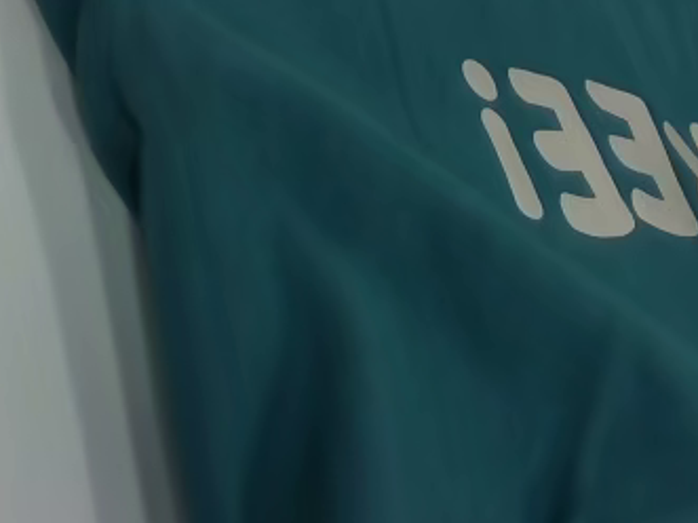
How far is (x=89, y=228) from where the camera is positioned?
0.224 m

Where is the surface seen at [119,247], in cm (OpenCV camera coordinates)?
(-4.1, -0.2, 22.7)

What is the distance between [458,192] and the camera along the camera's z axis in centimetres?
24.8

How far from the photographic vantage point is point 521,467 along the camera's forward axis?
238mm

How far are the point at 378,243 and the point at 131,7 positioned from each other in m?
0.063

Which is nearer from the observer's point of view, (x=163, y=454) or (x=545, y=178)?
(x=163, y=454)

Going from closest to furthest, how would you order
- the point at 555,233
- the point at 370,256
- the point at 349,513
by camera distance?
the point at 349,513 → the point at 370,256 → the point at 555,233

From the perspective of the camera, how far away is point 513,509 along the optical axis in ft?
0.765

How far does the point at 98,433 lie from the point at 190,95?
2.51 inches

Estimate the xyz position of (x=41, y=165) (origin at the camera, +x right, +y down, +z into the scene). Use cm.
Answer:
(-5.4, -1.7, 22.4)

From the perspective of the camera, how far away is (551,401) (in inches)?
9.60

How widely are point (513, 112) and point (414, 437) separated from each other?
0.140 metres

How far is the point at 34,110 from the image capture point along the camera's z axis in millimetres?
229

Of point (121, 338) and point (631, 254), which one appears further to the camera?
point (631, 254)

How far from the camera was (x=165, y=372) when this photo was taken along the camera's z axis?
20.7cm

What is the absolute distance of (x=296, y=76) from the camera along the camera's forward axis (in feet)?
0.792

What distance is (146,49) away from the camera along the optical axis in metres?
0.233

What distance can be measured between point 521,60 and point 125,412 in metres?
0.189

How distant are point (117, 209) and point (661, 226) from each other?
18.6 centimetres

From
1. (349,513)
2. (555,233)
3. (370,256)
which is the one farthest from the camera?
(555,233)

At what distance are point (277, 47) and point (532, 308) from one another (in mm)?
78

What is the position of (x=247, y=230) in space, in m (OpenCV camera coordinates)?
(-0.018, -0.005, 0.222)

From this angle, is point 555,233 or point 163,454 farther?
point 555,233
